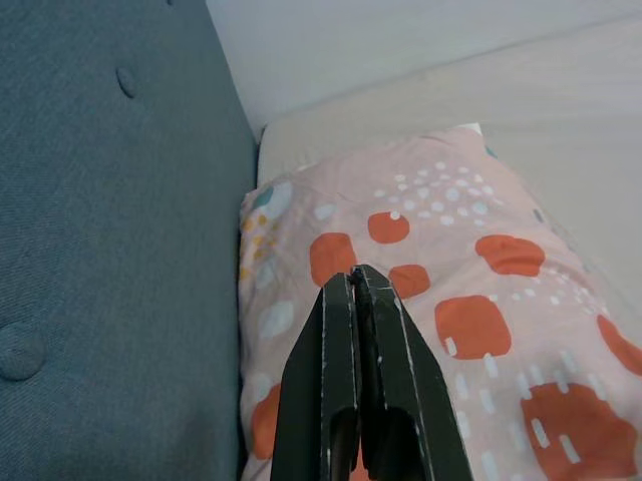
How far does the spot at pixel (399, 244) sit from the spot at pixel (53, 102), in meters? Just the number.

0.288

is the spot at pixel (208, 387) behind the spot at pixel (605, 27) depth-wise
Answer yes or no.

No.

Work out how far the spot at pixel (208, 387) is from the spot at pixel (387, 234). Answer in meters. Just the number.

0.211

Report the depth value at the spot at pixel (464, 232). Answer in meters. Just the number.

0.389

Please give distance of the spot at pixel (464, 232) from the spot at pixel (222, 456). Answer in meters. Just the number.

0.281

I need to know: is the spot at pixel (399, 244) nearer the camera than the spot at pixel (222, 456) is? Answer yes or no.

No.

